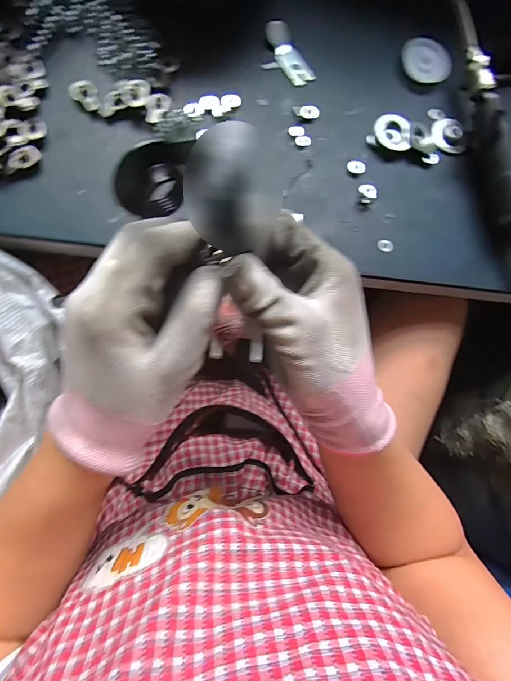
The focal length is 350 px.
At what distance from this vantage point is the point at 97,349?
161 mm

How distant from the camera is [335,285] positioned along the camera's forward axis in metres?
0.192

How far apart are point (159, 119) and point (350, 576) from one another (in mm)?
388

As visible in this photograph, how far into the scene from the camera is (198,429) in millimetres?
428

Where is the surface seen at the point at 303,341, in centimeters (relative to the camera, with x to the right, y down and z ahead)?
(2.4, 0.0, 17.6)

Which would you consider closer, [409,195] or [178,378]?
[178,378]

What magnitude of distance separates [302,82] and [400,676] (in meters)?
0.462

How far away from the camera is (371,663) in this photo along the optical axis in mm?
160

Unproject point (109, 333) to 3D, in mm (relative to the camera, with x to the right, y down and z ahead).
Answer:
(-66, -3, 158)

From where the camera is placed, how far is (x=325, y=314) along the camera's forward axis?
7.23 inches

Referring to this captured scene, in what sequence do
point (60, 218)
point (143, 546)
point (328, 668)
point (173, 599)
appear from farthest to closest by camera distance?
point (60, 218)
point (143, 546)
point (173, 599)
point (328, 668)

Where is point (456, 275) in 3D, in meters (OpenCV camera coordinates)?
(0.209, -0.068, 0.366)

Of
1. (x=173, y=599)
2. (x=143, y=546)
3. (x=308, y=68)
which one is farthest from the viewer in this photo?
(x=308, y=68)

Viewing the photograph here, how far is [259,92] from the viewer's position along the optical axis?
0.351 m

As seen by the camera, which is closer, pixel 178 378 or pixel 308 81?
pixel 178 378

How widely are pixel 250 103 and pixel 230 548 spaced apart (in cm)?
38.4

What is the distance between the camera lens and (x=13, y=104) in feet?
0.964

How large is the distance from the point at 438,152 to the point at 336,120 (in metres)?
0.114

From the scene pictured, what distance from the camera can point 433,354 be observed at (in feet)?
1.352

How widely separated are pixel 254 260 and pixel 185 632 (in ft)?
0.619

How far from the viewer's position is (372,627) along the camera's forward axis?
178 millimetres

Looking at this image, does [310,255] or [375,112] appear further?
[375,112]

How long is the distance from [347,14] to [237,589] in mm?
532
